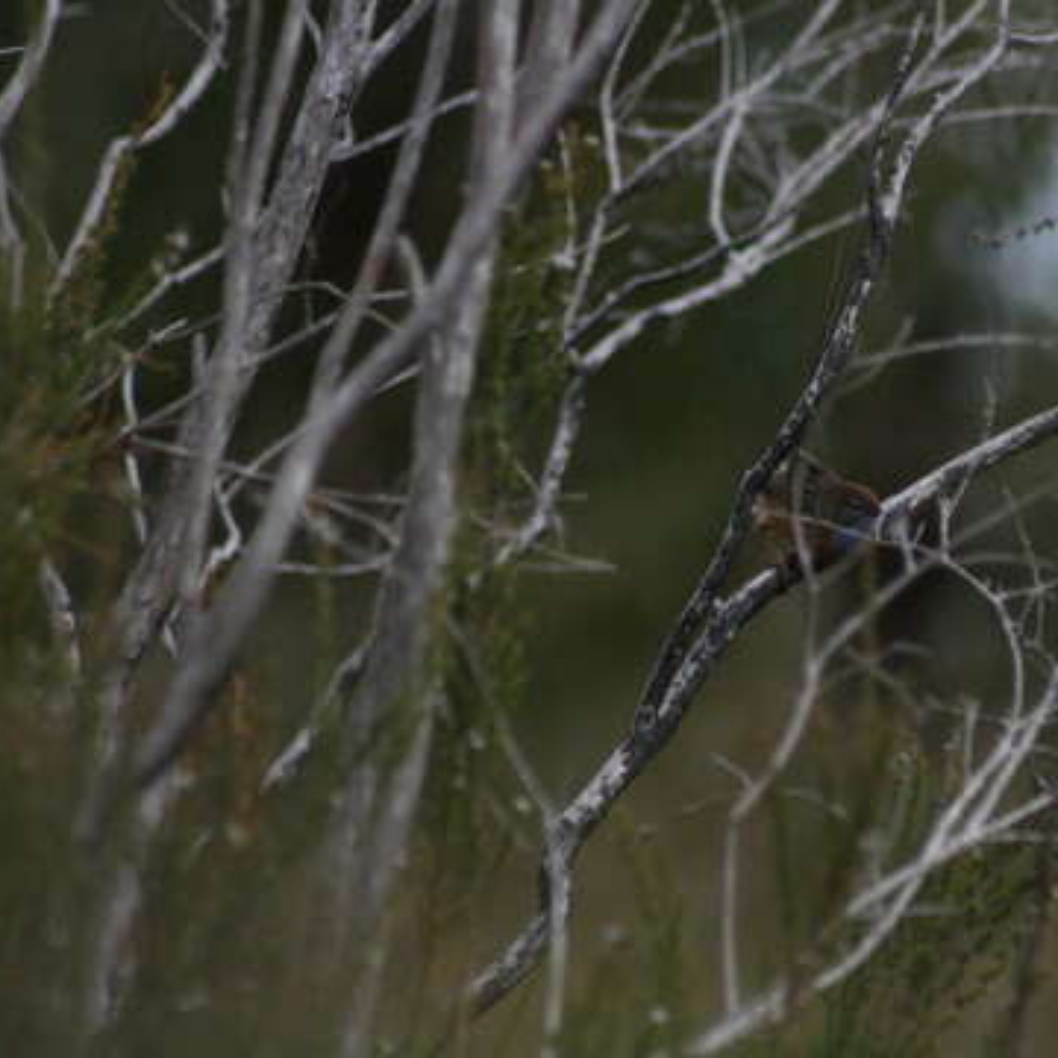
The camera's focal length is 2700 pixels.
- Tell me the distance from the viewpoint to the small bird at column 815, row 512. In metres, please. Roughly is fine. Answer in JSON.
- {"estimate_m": 2.06}
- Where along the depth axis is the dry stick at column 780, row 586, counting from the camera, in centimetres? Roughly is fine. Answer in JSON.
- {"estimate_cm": 200}
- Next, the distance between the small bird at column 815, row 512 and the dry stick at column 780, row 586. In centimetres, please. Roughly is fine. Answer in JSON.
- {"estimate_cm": 9}
